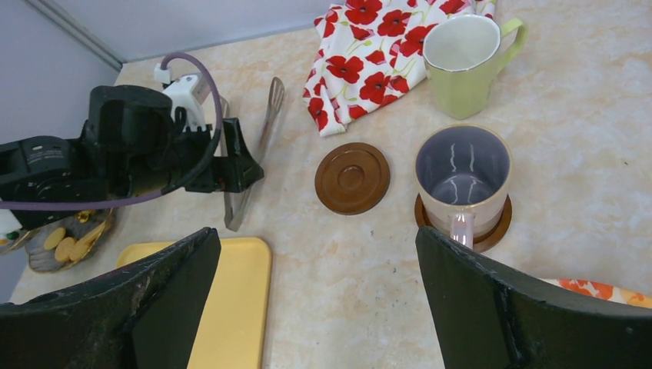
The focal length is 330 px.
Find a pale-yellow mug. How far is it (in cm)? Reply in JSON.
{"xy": [449, 45], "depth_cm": 40.3}
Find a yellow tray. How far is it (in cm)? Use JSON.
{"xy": [229, 338], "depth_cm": 45.2}
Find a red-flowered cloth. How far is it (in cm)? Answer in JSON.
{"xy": [367, 69], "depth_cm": 53.4}
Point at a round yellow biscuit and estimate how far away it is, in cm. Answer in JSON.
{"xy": [58, 234], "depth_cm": 66.2}
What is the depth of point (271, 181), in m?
0.536
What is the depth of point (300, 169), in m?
0.524
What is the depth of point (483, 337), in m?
0.089
